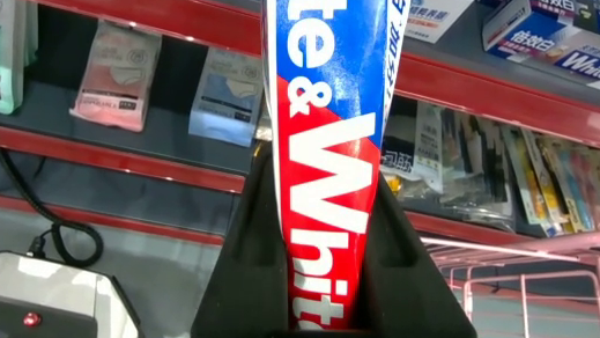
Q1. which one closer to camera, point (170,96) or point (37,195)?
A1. Point (170,96)

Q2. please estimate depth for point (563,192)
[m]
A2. 0.856 m

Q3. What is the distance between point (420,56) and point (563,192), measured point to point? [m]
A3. 0.726 m

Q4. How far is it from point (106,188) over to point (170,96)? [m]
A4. 0.447 m

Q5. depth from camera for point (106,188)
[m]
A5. 0.996 m

